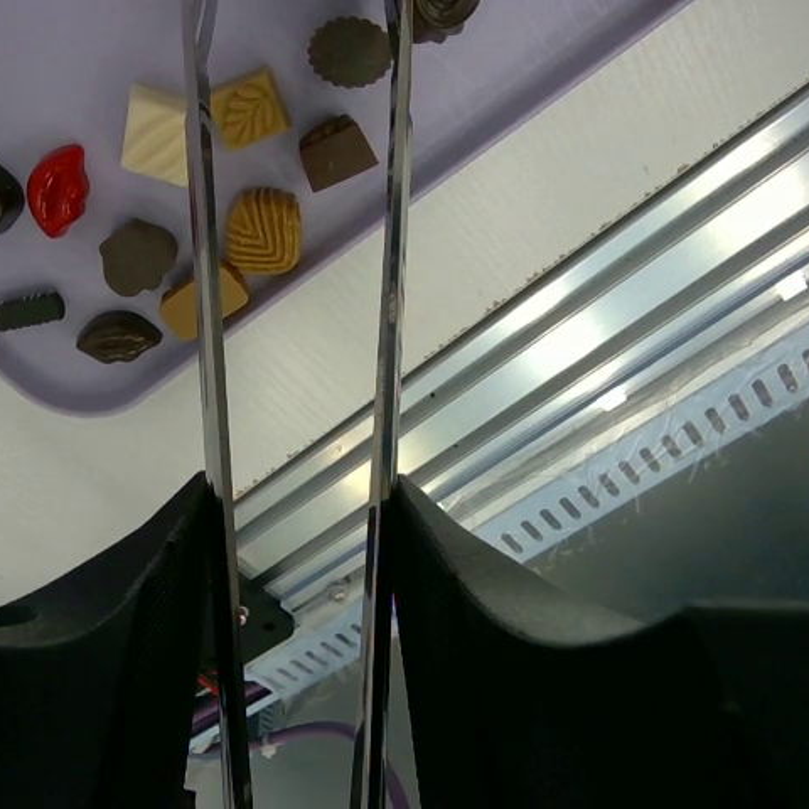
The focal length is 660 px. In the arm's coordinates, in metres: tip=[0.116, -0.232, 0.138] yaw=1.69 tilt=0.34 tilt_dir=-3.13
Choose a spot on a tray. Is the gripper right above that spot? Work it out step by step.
Tray: at (12, 80)
Spot straight below the gripper: (291, 299)
Offset right in the picture ≈ -0.089 m
Offset up in the picture ≈ 0.075 m
Picture right, in the arm's axes = (cos(yaw), sin(yaw)) = (cos(1.69), sin(1.69)) = (-0.119, 0.993)
Picture up, in the arm's axes = (-sin(yaw), cos(yaw)) = (-0.993, -0.119)
Move = offset right × picture right + offset up × picture up = -0.089 × (-0.119, 0.993) + 0.075 × (-0.993, -0.119) = (-0.064, -0.097) m
Goal = tip + move = (0.116, -0.232) + (-0.064, -0.097) = (0.052, -0.329) m
Length of the move = √((-0.064)² + (-0.097)²) = 0.116 m
Lined up (within 0.02 m)? 0.116 ≥ 0.02, so no
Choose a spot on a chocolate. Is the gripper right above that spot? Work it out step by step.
Chocolate: at (334, 150)
Spot straight below the gripper: (291, 299)
Offset right in the picture ≈ 0.015 m
Offset up in the picture ≈ 0.055 m
Picture right, in the arm's axes = (cos(yaw), sin(yaw)) = (cos(1.69), sin(1.69)) = (-0.119, 0.993)
Picture up, in the arm's axes = (-sin(yaw), cos(yaw)) = (-0.993, -0.119)
Move = offset right × picture right + offset up × picture up = 0.015 × (-0.119, 0.993) + 0.055 × (-0.993, -0.119) = (-0.056, 0.008) m
Goal = tip + move = (0.116, -0.232) + (-0.056, 0.008) = (0.060, -0.224) m
Length of the move = √((-0.056)² + 0.008²) = 0.057 m
Lined up (within 0.02 m)? 0.057 ≥ 0.02, so no
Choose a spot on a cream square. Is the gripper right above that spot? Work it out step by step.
Cream square: at (154, 142)
Spot straight below the gripper: (291, 299)
Offset right in the picture ≈ -0.042 m
Offset up in the picture ≈ 0.057 m
Picture right, in the arm's axes = (cos(yaw), sin(yaw)) = (cos(1.69), sin(1.69)) = (-0.119, 0.993)
Picture up, in the arm's axes = (-sin(yaw), cos(yaw)) = (-0.993, -0.119)
Move = offset right × picture right + offset up × picture up = -0.042 × (-0.119, 0.993) + 0.057 × (-0.993, -0.119) = (-0.052, -0.048) m
Goal = tip + move = (0.116, -0.232) + (-0.052, -0.048) = (0.064, -0.280) m
Length of the move = √((-0.052)² + (-0.048)²) = 0.071 m
Lined up (within 0.02 m)? 0.071 ≥ 0.02, so no
